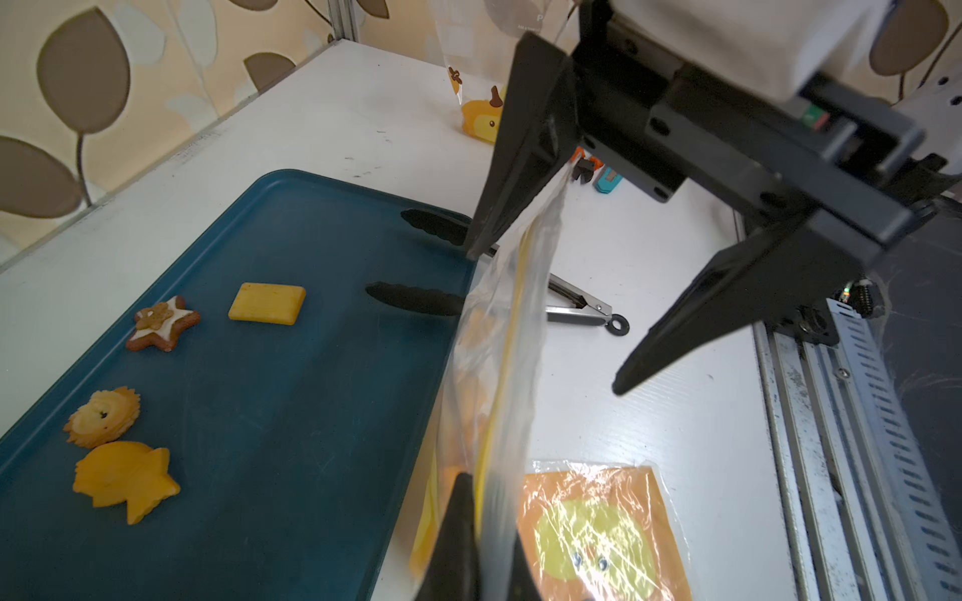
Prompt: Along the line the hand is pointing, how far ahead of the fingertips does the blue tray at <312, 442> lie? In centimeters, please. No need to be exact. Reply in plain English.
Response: The axial distance from the jaws to the blue tray at <312, 442> is 11 cm.

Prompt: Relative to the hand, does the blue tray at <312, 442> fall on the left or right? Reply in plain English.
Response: Horizontally, the blue tray at <312, 442> is offset from the gripper to the left.

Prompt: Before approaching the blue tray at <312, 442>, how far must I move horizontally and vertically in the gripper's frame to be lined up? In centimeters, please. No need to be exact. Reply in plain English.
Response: Aligning the claw with the blue tray at <312, 442> in the gripper's frame takes 12 cm left and 11 cm down.

